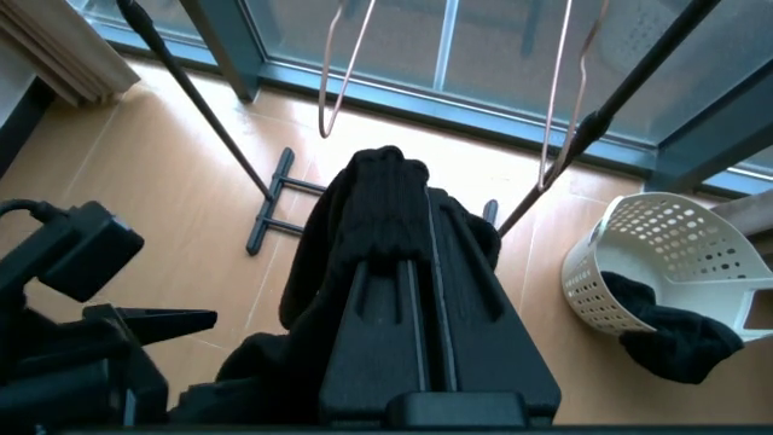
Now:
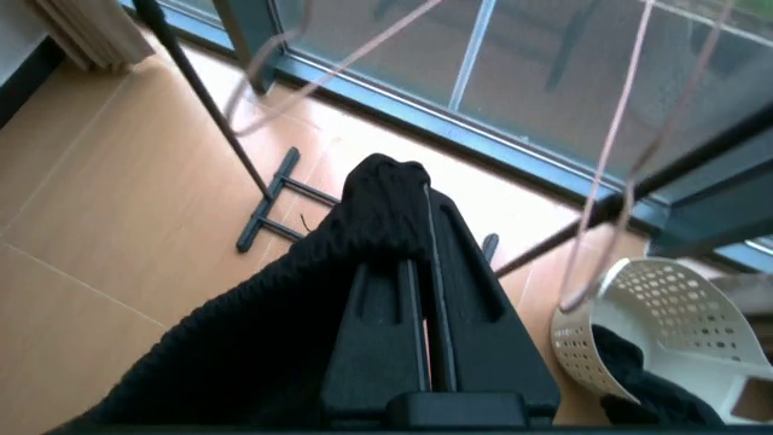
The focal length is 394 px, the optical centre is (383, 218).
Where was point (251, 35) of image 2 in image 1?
[232, 47]
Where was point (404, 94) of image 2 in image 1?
[387, 82]
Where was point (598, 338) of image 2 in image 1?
[609, 283]
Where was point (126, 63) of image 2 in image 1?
[113, 93]
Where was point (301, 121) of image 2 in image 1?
[290, 122]
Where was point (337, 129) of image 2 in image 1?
[327, 125]
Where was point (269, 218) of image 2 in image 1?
[274, 218]
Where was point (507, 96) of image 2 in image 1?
[484, 64]
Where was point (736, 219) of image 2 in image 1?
[719, 144]
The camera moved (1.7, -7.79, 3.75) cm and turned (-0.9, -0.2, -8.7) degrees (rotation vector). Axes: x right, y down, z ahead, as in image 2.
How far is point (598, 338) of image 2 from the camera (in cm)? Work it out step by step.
In image 1: (609, 283)
Lens distortion: small
Corrected for the turn = (609, 283) rotated by (0.9, 0.2, 8.7) degrees = (598, 310)
Shift in y = 310 - 338 = -28 px
Pixels from centre = 310 - 218 = 92 px
Depth = (focal length * move down - pixels from centre * move ahead) / shift = (394 * (-7.79) - 92 * 3.75) / (-28) = (-3069.26 - 345) / (-28) = -3414.26 / (-28) = 121.9 cm
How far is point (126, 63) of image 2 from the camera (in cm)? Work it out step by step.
In image 1: (113, 93)
Lens distortion: small
Corrected for the turn = (113, 93) rotated by (0.9, 0.2, 8.7) degrees = (136, 47)
Shift in y = 47 - 63 = -16 px
Pixels from centre = 47 - 218 = -171 px
Depth = (focal length * move down - pixels from centre * move ahead) / shift = (394 * (-7.79) - (-171) * 3.75) / (-16) = (-3069.26 - (-641.25)) / (-16) = -2428.01 / (-16) = 151.8 cm
